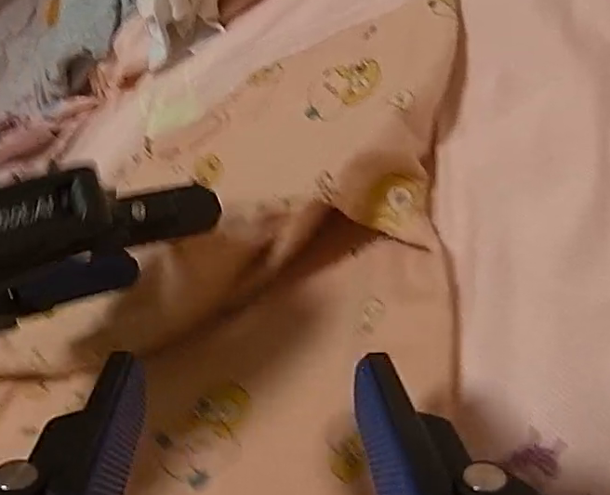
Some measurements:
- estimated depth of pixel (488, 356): 16 centimeters.
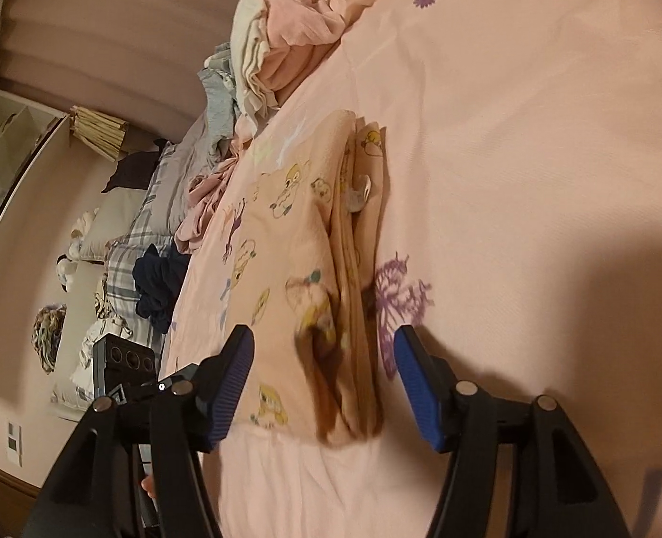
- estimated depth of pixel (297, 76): 42 centimeters.
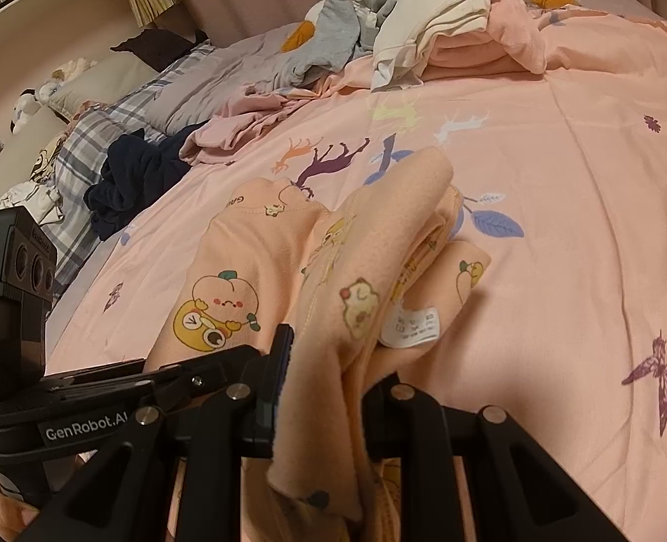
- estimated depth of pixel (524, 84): 29 centimeters.
